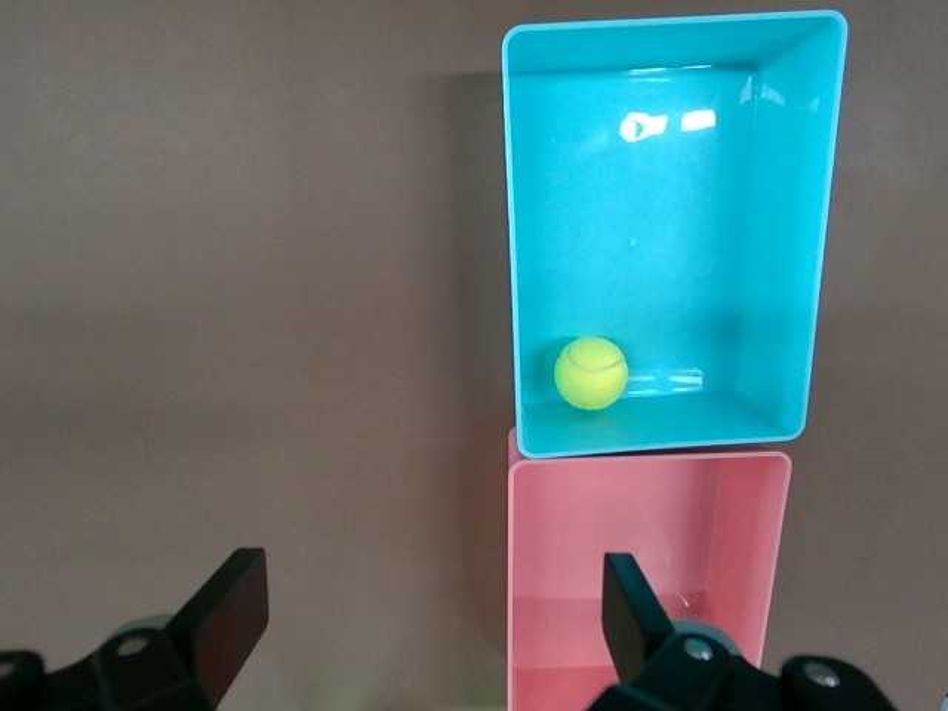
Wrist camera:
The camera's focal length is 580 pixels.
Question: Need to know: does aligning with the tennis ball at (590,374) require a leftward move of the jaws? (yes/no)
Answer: No

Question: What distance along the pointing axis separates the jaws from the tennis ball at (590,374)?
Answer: About 33.9 centimetres

